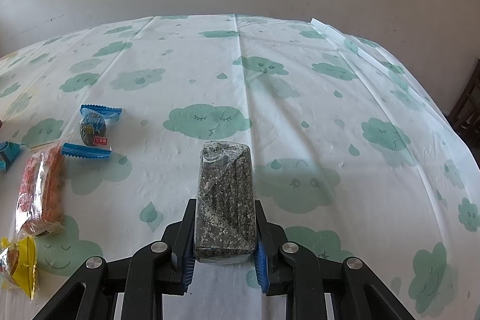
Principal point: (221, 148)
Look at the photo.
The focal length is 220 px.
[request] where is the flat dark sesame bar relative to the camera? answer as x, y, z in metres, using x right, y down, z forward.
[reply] [0.002, 0.021, 0.096]
